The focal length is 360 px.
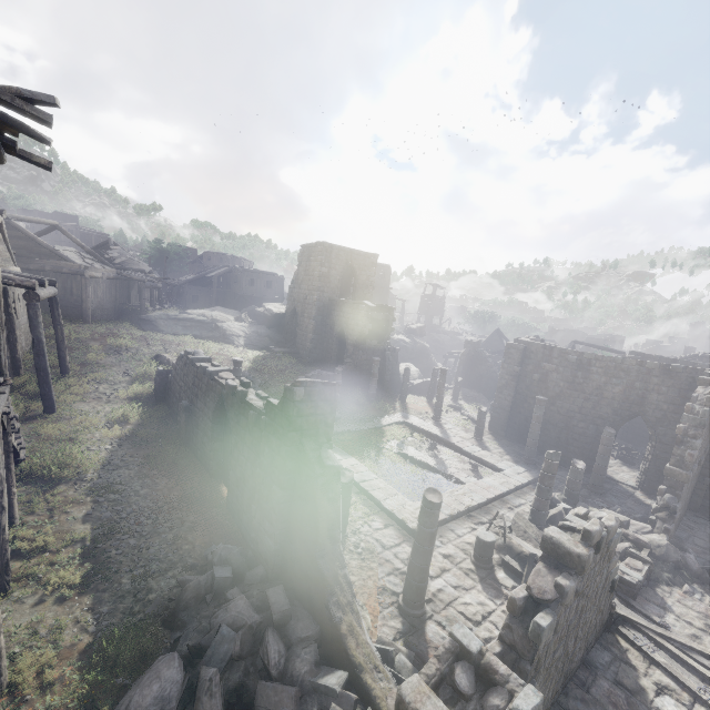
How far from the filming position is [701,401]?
1427 cm

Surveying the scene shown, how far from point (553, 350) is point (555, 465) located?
11520 mm

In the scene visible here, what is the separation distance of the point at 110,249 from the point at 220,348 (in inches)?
770

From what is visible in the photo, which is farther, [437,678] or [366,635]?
[366,635]

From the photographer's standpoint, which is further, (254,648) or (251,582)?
(251,582)

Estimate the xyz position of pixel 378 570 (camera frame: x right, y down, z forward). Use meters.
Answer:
(0.72, 6.56, 10.79)

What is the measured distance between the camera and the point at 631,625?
9805mm

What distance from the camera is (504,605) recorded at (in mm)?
10102

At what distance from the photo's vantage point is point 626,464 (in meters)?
22.6

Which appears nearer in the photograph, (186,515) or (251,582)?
(251,582)

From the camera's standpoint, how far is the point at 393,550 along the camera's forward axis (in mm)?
11781

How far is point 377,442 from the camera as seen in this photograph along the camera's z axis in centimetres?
2109

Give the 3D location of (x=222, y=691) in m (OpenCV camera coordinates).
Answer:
(-2.31, 5.87, 6.19)

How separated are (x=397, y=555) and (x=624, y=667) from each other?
603cm

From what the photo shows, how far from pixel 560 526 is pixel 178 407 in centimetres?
1631

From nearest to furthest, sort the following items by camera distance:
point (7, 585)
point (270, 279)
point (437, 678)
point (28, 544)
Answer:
1. point (437, 678)
2. point (7, 585)
3. point (28, 544)
4. point (270, 279)

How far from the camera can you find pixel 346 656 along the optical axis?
680cm

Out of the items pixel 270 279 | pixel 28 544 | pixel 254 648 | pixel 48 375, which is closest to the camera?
pixel 254 648

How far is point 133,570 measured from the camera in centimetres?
890

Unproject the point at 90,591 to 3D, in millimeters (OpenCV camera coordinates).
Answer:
(-6061, 5426, 8133)

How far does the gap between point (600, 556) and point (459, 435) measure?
16.4 metres

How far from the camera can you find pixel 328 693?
628 centimetres

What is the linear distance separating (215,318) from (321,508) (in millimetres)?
29647
